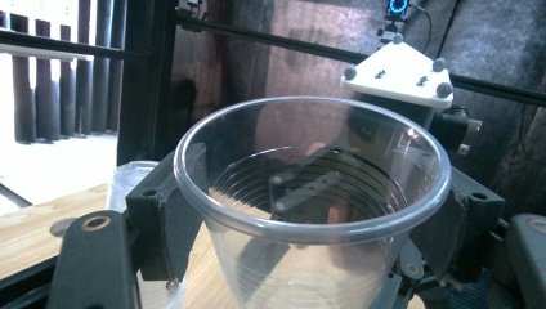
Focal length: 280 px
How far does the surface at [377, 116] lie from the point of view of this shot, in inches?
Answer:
about 4.5 inches
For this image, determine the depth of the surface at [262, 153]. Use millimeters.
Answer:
about 140 millimeters
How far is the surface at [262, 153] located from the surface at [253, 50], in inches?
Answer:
about 51.4 inches
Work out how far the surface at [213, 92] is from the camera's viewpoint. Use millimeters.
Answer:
about 1480 millimeters
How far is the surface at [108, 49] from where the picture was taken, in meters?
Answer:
about 1.162 meters
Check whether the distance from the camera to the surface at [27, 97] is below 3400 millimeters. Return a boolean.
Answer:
true
